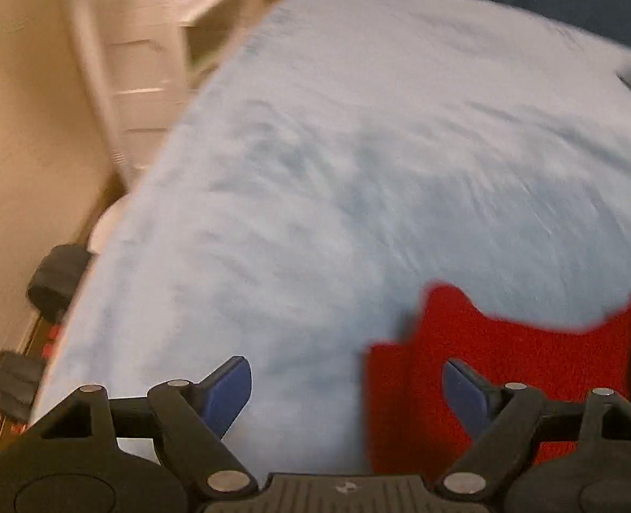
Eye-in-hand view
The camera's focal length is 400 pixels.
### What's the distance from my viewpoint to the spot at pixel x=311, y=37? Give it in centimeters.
62.3 cm.

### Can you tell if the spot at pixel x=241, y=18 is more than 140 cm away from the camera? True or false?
False.

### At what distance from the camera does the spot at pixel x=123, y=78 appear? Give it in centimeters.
76.7 cm.

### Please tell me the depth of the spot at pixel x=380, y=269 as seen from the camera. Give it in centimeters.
31.7 cm.

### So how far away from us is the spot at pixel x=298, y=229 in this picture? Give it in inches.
13.4 in.

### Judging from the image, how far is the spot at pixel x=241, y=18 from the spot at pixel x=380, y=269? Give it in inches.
41.0 in.

